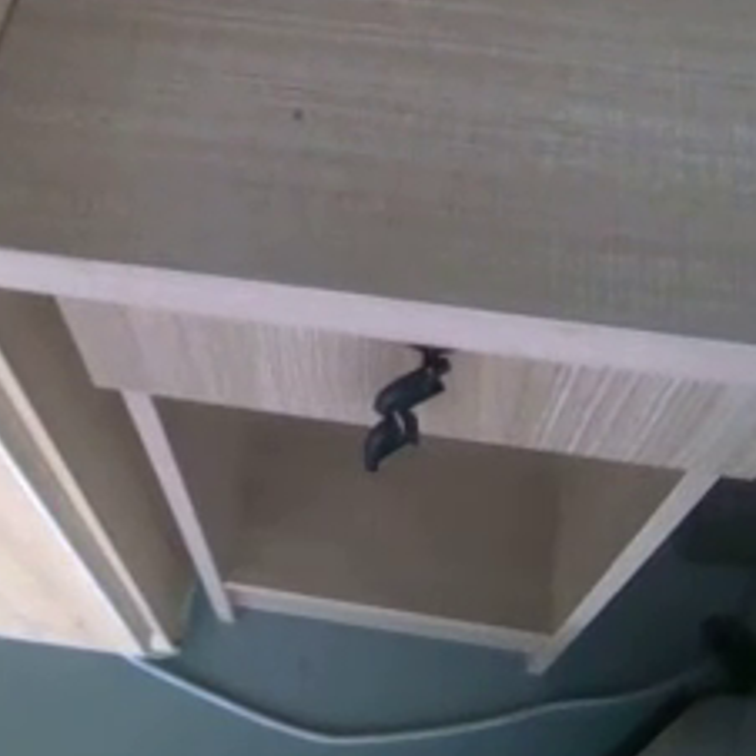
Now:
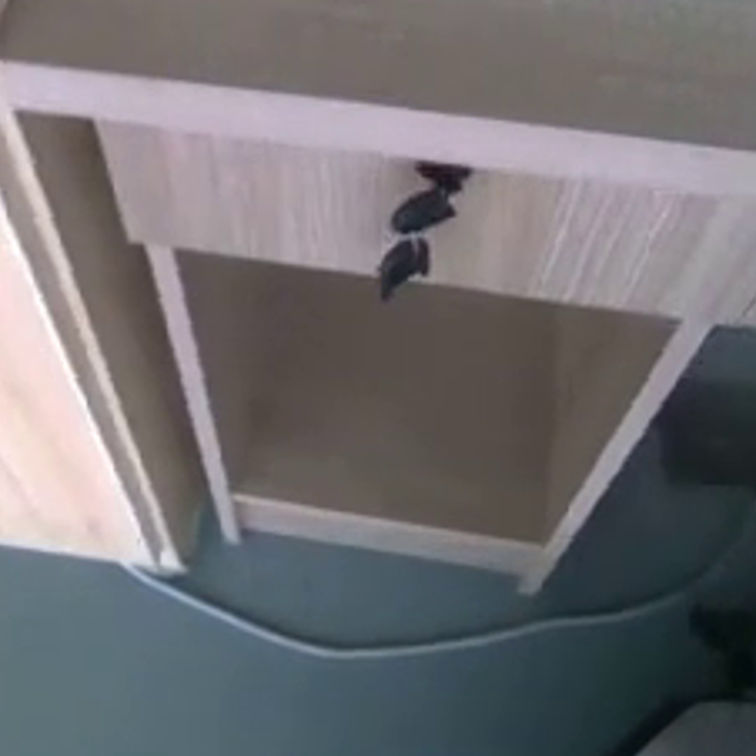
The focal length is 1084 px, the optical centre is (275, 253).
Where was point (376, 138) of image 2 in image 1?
[357, 322]
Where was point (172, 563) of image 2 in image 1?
[162, 646]
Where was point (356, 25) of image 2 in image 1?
[330, 192]
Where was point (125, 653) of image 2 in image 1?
[115, 741]
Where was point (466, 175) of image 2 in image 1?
[455, 353]
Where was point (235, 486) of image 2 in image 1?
[227, 577]
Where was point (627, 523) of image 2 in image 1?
[636, 599]
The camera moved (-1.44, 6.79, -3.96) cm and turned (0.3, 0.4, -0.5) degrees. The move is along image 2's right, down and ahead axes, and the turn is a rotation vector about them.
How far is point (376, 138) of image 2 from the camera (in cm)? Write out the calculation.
In image 1: (357, 322)
Lens distortion: small
Corrected for the turn = (357, 322) rotated by (-0.3, -0.4, 0.5) degrees = (349, 328)
Disparity in y = 328 - 138 = 190 px
Pixels from centre = 328 - 253 = 75 px
Depth = (focal length * move down - pixels from centre * move ahead) / disparity = (1084 * 6.79 - 75 * (-3.96)) / 190 = (7360.36 - (-297)) / 190 = 7657.36 / 190 = 40.3 cm
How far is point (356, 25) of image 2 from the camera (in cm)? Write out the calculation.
In image 1: (330, 192)
Lens distortion: small
Corrected for the turn = (330, 192) rotated by (-0.3, -0.4, 0.5) degrees = (323, 198)
Disparity in y = 198 - 25 = 173 px
Pixels from centre = 198 - 253 = -55 px
Depth = (focal length * move down - pixels from centre * move ahead) / disparity = (1084 * 6.79 - (-55) * (-3.96)) / 173 = (7360.36 - 217.8) / 173 = 7142.56 / 173 = 41.3 cm
